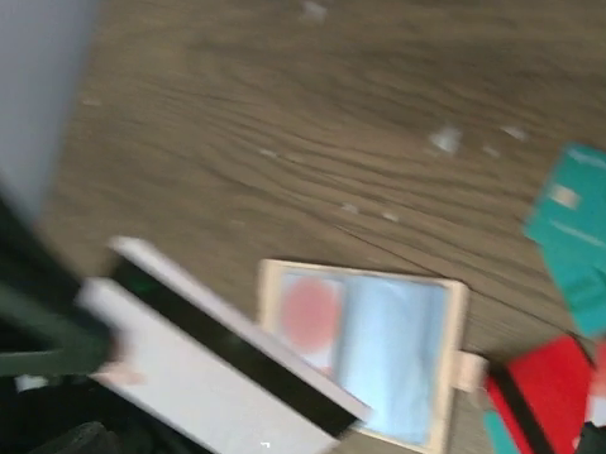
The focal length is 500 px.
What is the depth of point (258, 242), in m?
0.39
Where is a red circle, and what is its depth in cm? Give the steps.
Position in the image: (309, 316)
Opposite edges: (310, 277), (310, 352)
Size in the image = 352 - 277 = 75 px
True size ≈ 5.3 cm
Depth = focal length * true size / size in the image = 500 * 5.3 / 75 = 35.3 cm
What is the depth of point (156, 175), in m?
0.48
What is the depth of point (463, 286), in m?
0.29
